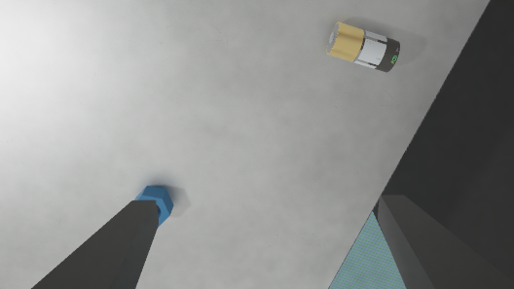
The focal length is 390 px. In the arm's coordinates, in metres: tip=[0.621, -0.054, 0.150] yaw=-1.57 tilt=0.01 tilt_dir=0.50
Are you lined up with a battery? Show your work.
Battery: pixel (363, 47)
Where the gripper would land: (265, 51)
Offset right in the image ≈ 0.074 m
Offset up in the image ≈ 0.006 m
Image right, in the arm's axes = (cos(yaw), sin(yaw)) = (cos(-1.57), sin(-1.57)) = (0.001, -1.000)
Image up, in the arm's axes = (-sin(yaw), cos(yaw)) = (1.000, 0.001)
Move = offset right × image right + offset up × image up = 0.074 × (0.001, -1.000) + 0.006 × (1.000, 0.001) = (0.006, -0.074) m
Target = tip + move = (0.621, -0.054) + (0.006, -0.074) = (0.627, -0.128) m
Length of the move = √(0.006² + (-0.074)²) = 0.074 m
Lined up (within 0.02 m)? 0.074 ≥ 0.02, so no
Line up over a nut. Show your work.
Nut: pixel (161, 199)
Where the gripper would land: (265, 51)
Offset right in the image ≈ -0.097 m
Offset up in the image ≈ -0.128 m
Image right, in the arm's axes = (cos(yaw), sin(yaw)) = (cos(-1.57), sin(-1.57)) = (0.001, -1.000)
Image up, in the arm's axes = (-sin(yaw), cos(yaw)) = (1.000, 0.001)
Move = offset right × image right + offset up × image up = -0.097 × (0.001, -1.000) + (-0.128) × (1.000, 0.001) = (-0.128, 0.097) m
Target = tip + move = (0.621, -0.054) + (-0.128, 0.097) = (0.493, 0.043) m
Length of the move = √((-0.128)² + 0.097²) = 0.161 m
Lined up to begin with (within 0.02 m)? 0.161 ≥ 0.02, so no
